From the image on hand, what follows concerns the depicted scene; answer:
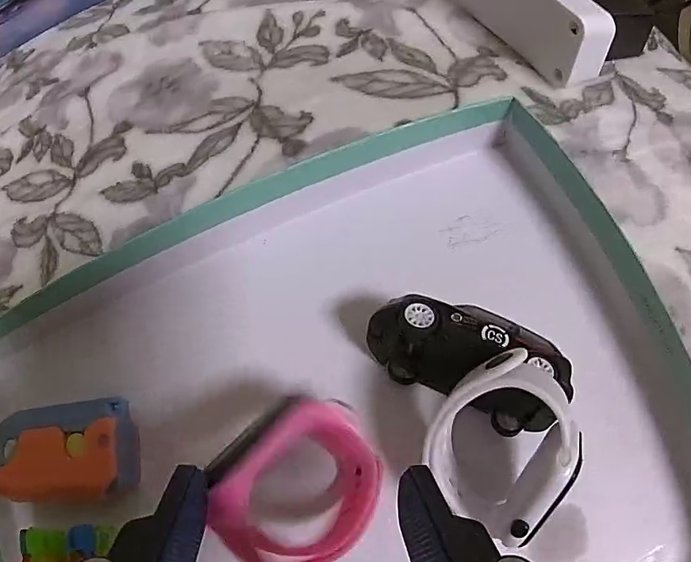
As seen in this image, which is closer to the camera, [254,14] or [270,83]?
[270,83]

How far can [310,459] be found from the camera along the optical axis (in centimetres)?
17.1

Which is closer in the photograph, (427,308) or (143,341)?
(427,308)

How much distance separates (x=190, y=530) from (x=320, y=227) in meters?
0.14

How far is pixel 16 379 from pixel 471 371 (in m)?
0.21

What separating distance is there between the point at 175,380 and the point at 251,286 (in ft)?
0.17

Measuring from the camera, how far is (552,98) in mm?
239

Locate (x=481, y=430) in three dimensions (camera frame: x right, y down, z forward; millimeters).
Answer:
(51, 54, 170)

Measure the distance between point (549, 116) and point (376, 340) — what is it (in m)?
0.16

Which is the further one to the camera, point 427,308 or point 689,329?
point 689,329

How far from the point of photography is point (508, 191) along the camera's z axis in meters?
0.21

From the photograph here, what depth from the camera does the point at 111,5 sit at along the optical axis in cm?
33.1

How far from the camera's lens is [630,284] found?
17.1cm

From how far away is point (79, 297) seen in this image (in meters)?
0.20

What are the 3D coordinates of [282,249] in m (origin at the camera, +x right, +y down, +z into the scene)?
(-0.027, -0.014, 0.209)

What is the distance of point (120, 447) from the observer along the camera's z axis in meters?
0.16

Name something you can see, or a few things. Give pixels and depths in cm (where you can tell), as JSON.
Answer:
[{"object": "black toy car", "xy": [467, 339], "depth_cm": 15.4}, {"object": "pink watch band", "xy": [300, 489]}, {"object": "white watch band", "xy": [514, 466]}, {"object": "white box", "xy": [529, 5], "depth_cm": 22.4}, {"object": "tray", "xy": [642, 287], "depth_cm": 16.5}]

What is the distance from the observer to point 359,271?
20.2cm
